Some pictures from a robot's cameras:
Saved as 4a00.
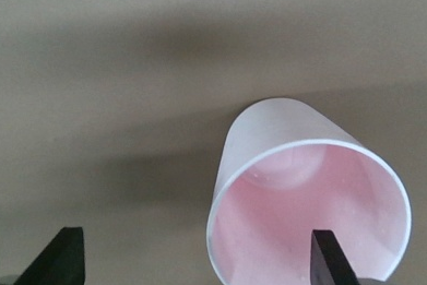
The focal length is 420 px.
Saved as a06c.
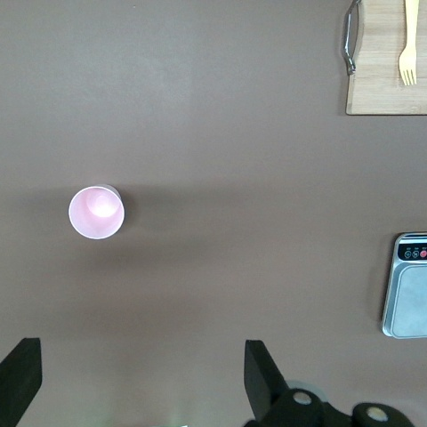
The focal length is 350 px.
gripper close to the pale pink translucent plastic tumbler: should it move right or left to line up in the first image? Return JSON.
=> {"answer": "right"}
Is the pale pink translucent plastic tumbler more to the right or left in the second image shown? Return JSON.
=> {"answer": "left"}
